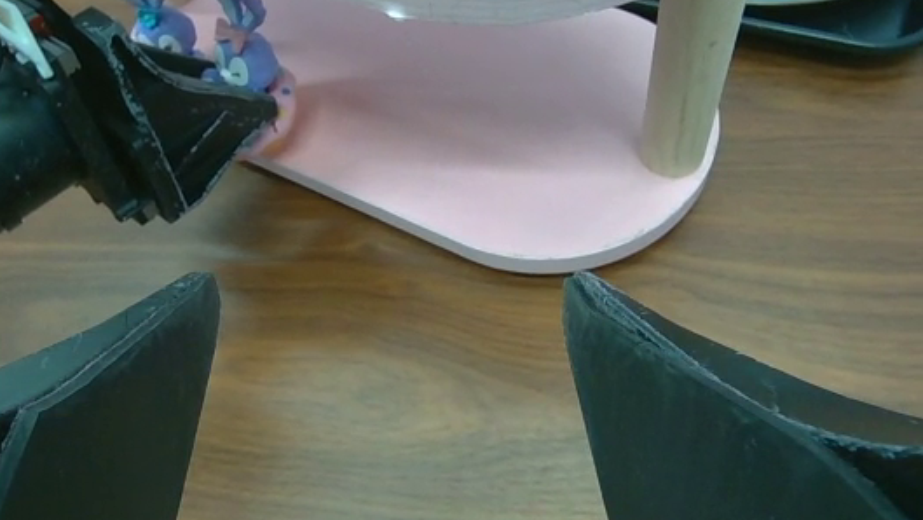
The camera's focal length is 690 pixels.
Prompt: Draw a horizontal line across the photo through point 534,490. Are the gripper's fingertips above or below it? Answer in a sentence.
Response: In the photo, the gripper's fingertips are above point 534,490.

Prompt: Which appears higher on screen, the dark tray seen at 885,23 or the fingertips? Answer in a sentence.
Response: The dark tray seen at 885,23 is higher in the photo.

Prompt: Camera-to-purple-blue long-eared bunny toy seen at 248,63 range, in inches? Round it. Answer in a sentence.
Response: Seen from the camera, the purple-blue long-eared bunny toy seen at 248,63 lies at a depth of 14 inches.

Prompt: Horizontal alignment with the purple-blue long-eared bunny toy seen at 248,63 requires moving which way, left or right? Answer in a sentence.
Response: Measured against the claw, the purple-blue long-eared bunny toy seen at 248,63 lies left.

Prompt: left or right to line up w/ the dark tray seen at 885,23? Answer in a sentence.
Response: To center on the dark tray seen at 885,23, the arm must translate right.

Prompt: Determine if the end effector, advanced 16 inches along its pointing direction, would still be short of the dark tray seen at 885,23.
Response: No.

